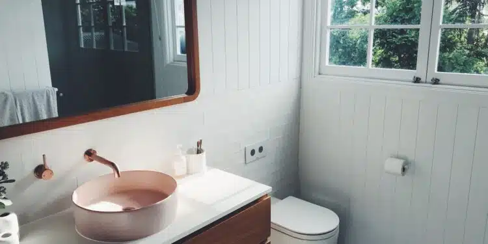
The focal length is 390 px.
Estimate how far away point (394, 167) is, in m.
2.188
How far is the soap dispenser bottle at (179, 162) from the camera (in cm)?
181.2
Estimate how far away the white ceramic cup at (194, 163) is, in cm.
183.6
